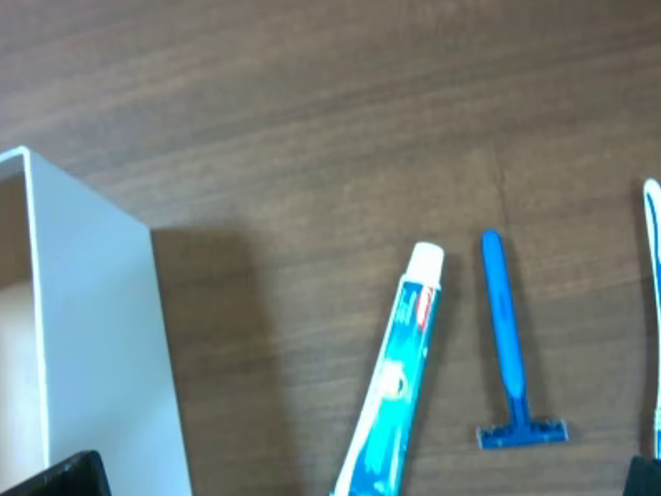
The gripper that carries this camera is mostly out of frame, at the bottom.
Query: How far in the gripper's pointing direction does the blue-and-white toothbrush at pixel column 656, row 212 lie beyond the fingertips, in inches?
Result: 7.8 in.
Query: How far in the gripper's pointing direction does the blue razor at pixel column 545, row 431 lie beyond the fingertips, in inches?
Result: 5.3 in.
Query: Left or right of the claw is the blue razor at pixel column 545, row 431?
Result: Right.
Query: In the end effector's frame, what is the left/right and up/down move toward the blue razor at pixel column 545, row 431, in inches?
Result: 3.1 in to the right and 4.0 in down.
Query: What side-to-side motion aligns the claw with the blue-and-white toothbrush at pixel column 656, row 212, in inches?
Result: 5.6 in to the right.
